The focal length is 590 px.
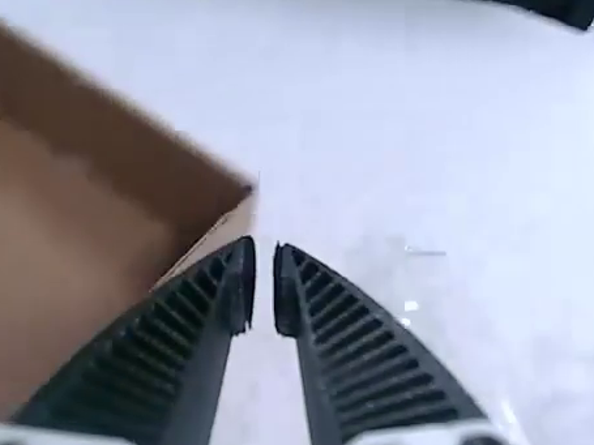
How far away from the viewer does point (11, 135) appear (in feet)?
0.955

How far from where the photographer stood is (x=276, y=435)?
0.698ft

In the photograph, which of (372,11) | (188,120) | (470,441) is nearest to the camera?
(470,441)

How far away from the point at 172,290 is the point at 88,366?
0.082 ft

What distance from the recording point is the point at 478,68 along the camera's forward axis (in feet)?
1.321

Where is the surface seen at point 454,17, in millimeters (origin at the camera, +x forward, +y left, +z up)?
(448, -122, 158)

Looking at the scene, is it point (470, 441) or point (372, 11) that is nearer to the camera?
point (470, 441)

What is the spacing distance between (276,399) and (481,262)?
123 mm

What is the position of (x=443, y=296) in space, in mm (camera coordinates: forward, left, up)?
(265, -65, -33)

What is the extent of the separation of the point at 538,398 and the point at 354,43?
0.857ft

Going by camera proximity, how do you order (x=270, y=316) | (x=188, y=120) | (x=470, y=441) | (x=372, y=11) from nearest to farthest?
1. (x=470, y=441)
2. (x=270, y=316)
3. (x=188, y=120)
4. (x=372, y=11)

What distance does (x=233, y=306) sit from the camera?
128mm

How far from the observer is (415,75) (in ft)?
1.273

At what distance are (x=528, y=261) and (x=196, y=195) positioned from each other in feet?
0.530

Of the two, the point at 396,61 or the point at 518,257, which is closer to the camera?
the point at 518,257

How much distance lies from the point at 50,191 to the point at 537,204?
0.247m

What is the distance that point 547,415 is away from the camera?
234 mm

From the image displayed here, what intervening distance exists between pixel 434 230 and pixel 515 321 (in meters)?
0.057

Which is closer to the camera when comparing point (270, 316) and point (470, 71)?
point (270, 316)

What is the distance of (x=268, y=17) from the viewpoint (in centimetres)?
41.3

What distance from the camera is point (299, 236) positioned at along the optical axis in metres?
0.278

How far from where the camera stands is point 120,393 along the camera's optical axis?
92mm

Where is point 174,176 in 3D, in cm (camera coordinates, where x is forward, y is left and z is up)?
(25.4, 5.3, 2.0)
